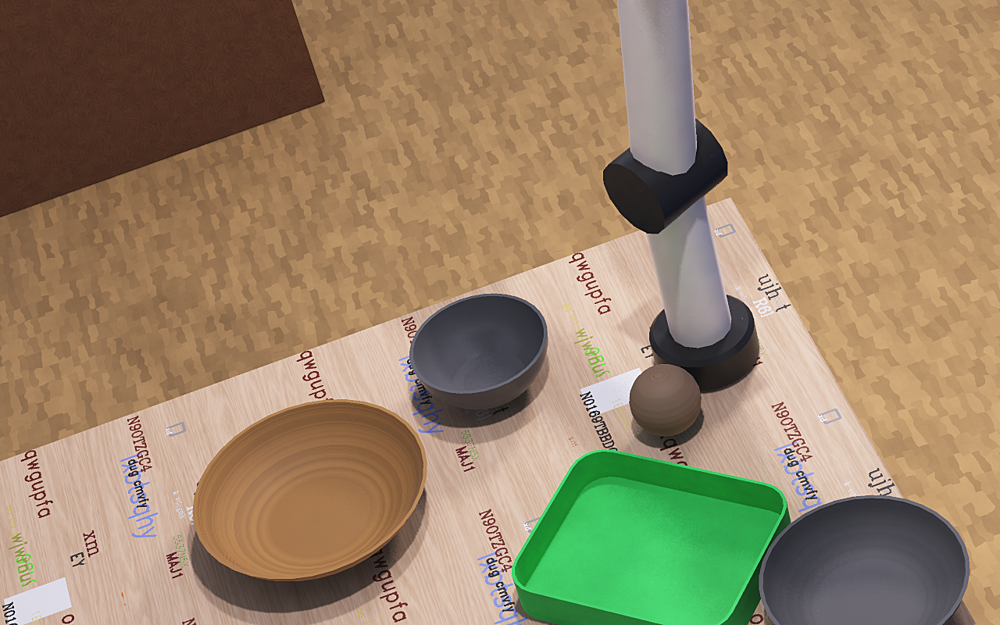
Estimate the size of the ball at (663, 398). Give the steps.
Real size ≈ 5.5 cm
Endpoints: (639, 375), (690, 425)
Size in pixels = √((690 − 639)² + (425 − 375)²) = 71 px
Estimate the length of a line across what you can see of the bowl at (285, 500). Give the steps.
Real size ≈ 19.0 cm
Endpoints: (198, 535), (422, 446)
Size in pixels = √((422 − 198)² + (535 − 446)²) = 241 px
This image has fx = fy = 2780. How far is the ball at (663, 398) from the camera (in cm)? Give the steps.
Distance from the camera = focal length × real size ÷ size in pixels = 2780 × 5.5 ÷ 71 = 215.4 cm
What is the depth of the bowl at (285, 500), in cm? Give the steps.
Distance from the camera = focal length × real size ÷ size in pixels = 2780 × 19.0 ÷ 241 = 219.2 cm
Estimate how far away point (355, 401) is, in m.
2.251
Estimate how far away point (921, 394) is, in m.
3.302
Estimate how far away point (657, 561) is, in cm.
210.6
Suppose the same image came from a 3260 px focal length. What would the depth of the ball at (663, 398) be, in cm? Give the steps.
Distance from the camera = focal length × real size ÷ size in pixels = 3260 × 5.5 ÷ 71 = 252.5 cm
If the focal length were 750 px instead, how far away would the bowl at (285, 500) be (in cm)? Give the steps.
Distance from the camera = focal length × real size ÷ size in pixels = 750 × 19.0 ÷ 241 = 59.1 cm
